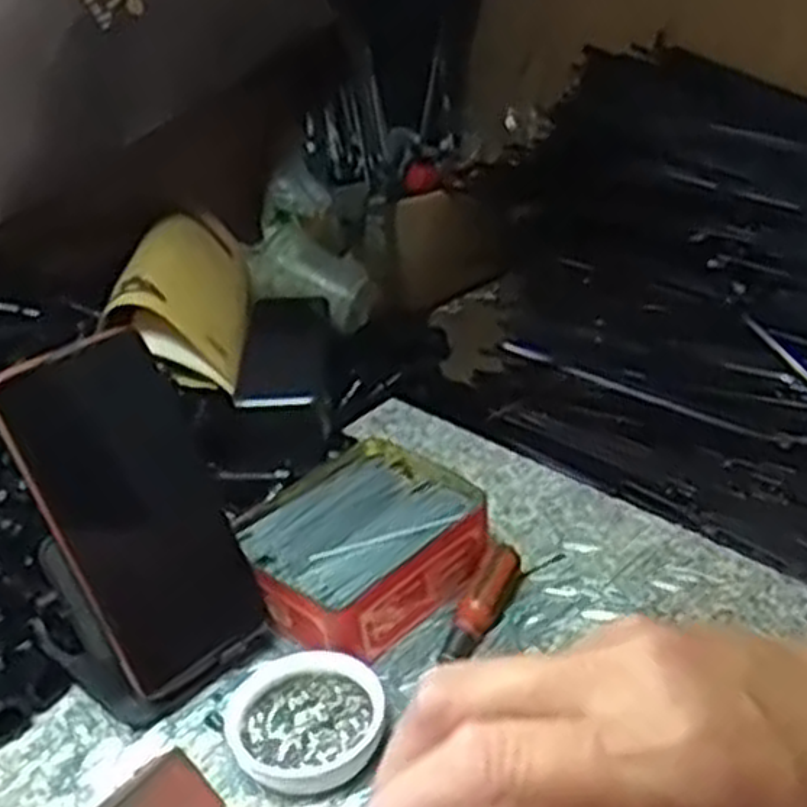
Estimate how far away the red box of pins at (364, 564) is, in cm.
58.9
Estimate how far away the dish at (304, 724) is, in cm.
50.4
